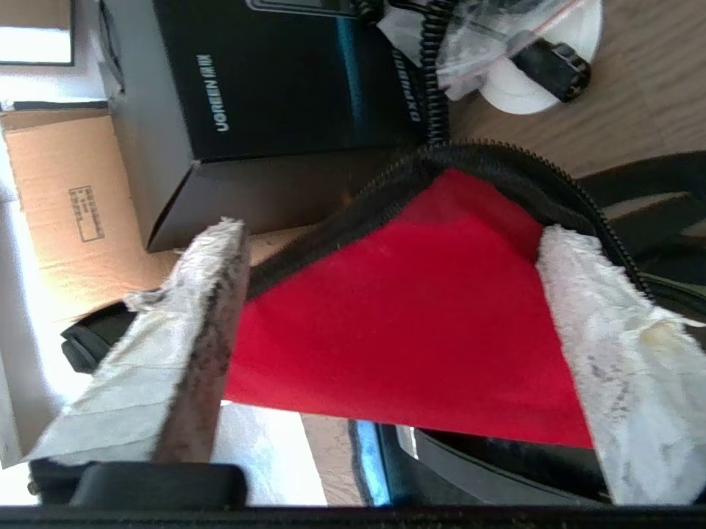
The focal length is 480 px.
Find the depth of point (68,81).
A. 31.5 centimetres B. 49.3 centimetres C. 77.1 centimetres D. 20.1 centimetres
C.
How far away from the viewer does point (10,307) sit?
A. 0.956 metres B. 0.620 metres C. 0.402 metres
A.
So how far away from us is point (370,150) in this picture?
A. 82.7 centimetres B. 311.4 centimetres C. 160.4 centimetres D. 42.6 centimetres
D.
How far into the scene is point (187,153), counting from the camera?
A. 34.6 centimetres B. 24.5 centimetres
A.
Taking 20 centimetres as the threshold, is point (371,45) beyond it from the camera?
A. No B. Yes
B.
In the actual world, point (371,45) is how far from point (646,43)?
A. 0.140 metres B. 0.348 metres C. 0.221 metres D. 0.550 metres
C.
